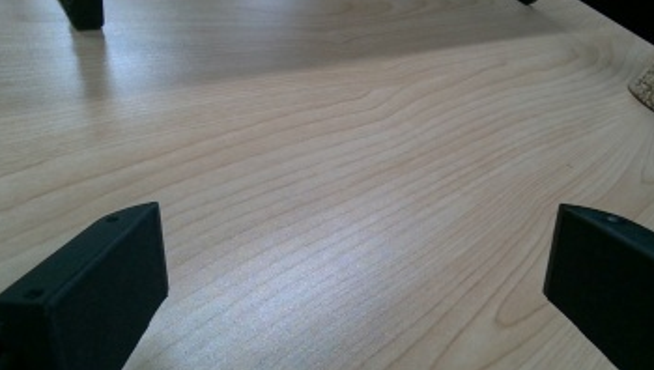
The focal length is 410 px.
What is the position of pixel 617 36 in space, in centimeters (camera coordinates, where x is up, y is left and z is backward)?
(17.4, -34.0, -48.2)

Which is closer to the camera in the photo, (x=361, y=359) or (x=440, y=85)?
(x=361, y=359)

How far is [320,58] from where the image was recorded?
0.796 feet

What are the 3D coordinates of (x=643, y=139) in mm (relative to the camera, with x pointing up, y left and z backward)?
(35, -240, -311)

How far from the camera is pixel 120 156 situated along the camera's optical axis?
0.152 m

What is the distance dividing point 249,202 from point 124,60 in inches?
3.85

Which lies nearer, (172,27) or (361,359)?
(361,359)

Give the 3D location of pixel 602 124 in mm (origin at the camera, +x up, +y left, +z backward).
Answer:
(45, -206, -307)

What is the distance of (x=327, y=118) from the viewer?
0.207 meters

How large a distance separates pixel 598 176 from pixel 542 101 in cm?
7.4

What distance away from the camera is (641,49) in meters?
0.477

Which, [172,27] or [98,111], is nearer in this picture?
[98,111]

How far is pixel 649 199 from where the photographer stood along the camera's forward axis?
254 mm

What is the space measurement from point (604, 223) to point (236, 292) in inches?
4.01

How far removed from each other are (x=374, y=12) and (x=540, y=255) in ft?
0.712

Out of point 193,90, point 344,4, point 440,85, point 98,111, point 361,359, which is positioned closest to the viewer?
point 361,359

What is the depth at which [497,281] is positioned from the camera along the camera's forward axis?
0.169m

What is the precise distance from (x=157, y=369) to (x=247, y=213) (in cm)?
6.2

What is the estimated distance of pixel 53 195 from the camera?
133 mm

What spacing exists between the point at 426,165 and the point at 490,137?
2.49 inches

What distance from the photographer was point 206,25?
0.229m

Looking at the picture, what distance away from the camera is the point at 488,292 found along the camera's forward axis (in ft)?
0.538

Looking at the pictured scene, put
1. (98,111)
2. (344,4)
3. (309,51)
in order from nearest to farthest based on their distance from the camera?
(98,111)
(309,51)
(344,4)
